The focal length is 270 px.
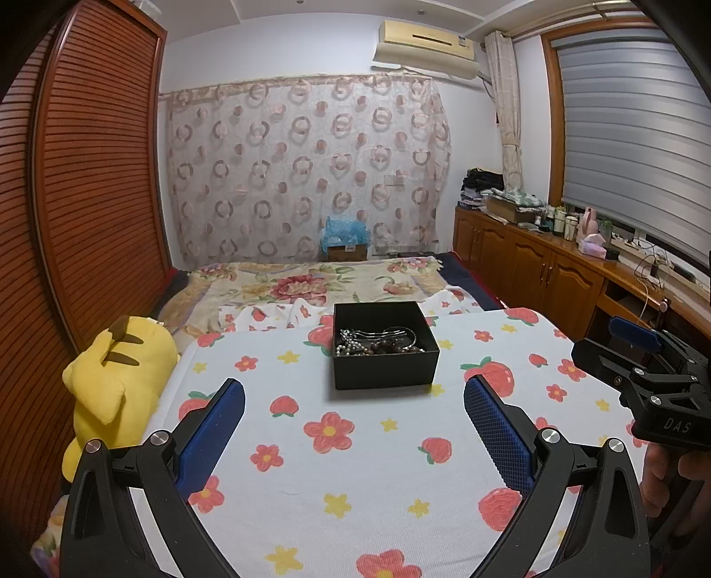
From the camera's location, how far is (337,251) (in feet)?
6.514

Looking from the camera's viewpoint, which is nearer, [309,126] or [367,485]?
[367,485]

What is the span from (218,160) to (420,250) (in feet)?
6.010

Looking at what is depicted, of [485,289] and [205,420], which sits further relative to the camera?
[485,289]

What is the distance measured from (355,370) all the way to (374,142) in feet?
6.747

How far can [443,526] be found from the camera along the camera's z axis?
17.3 cm

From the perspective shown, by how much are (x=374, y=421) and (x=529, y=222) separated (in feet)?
5.949

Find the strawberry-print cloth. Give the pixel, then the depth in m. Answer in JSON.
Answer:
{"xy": [355, 467], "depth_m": 0.238}

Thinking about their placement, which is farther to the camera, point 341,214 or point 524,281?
point 341,214

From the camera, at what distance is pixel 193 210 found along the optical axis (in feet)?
6.038

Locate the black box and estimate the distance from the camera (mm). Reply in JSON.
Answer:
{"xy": [384, 364], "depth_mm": 316}

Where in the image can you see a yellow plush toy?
(118,383)

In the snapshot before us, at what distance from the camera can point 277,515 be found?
18.6 centimetres

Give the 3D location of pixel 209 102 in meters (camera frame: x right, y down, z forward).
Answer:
(-1.128, -1.547, 1.469)

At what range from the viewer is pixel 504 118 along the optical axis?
1592 millimetres

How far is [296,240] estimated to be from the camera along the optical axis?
213.9cm

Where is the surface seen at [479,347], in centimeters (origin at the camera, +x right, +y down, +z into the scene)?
(20.0, 7.2, 40.5)

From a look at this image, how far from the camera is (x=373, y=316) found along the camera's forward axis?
1.399 ft

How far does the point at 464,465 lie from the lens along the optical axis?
23.0 cm

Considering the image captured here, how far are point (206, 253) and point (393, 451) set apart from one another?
2265 millimetres
